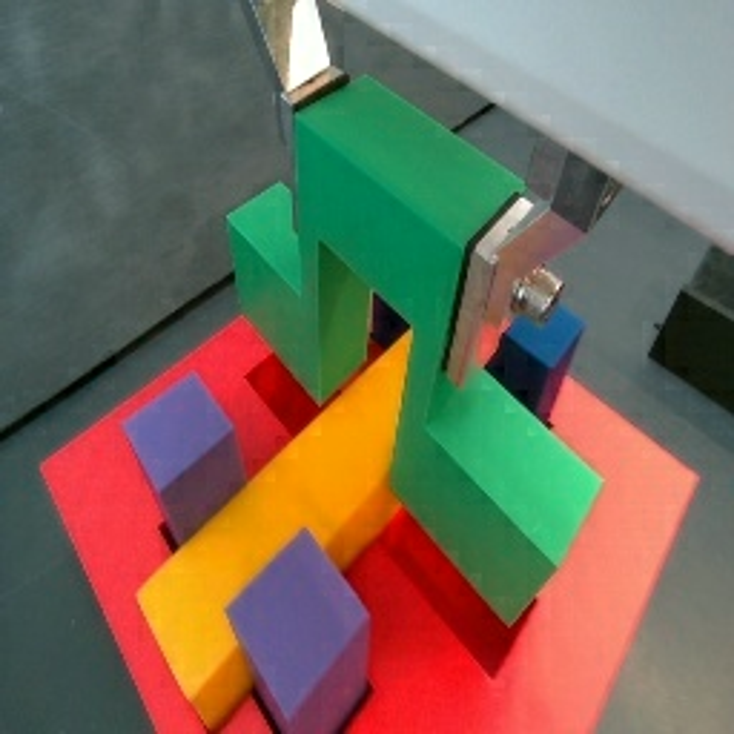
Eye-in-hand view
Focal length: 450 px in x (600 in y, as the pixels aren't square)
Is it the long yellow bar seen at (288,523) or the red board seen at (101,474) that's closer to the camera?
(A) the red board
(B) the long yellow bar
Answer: B
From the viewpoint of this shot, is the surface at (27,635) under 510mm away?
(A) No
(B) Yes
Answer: B
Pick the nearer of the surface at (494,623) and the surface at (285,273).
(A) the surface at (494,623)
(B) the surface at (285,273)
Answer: B
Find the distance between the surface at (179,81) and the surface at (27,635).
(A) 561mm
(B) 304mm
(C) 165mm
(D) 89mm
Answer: B
